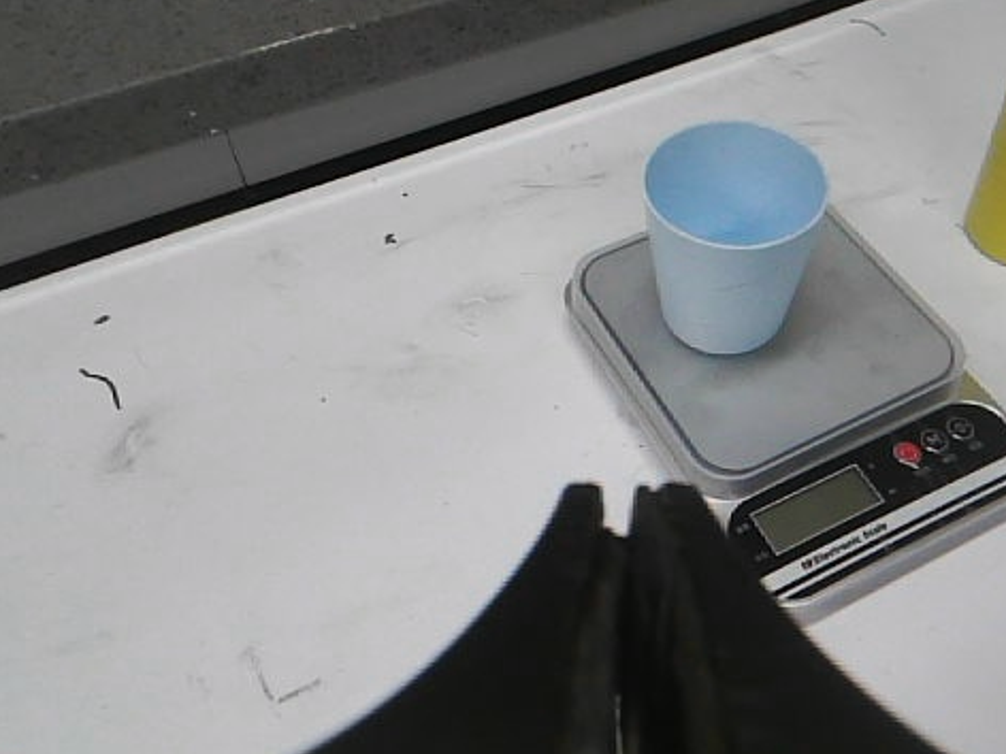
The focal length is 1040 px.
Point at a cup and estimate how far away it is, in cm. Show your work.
Pixel: (736, 192)
Edge pixels: (736, 122), (736, 352)
Apparent size = 352 − 122 = 230 px
Physical size ≈ 9.9 cm
Depth = focal length × physical size / apparent size = 1040 × 9.9 / 230 = 44.8 cm
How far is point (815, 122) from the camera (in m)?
0.633
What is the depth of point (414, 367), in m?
0.508
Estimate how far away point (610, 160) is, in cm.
60.8
